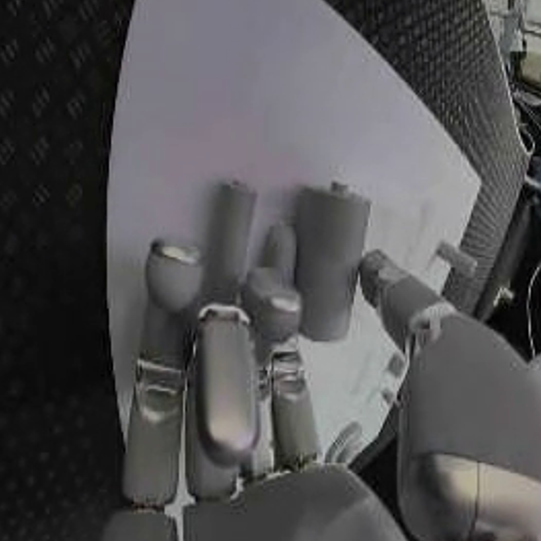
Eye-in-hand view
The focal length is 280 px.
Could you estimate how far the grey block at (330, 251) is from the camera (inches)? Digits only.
5.0
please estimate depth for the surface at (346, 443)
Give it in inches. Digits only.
11.4
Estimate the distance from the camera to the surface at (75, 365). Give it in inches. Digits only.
4.0
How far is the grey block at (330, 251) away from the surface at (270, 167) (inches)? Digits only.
1.6
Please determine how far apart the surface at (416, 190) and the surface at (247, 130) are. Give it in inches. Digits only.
5.9
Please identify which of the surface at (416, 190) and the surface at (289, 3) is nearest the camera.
surface at (289, 3)
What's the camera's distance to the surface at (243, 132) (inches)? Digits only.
4.2
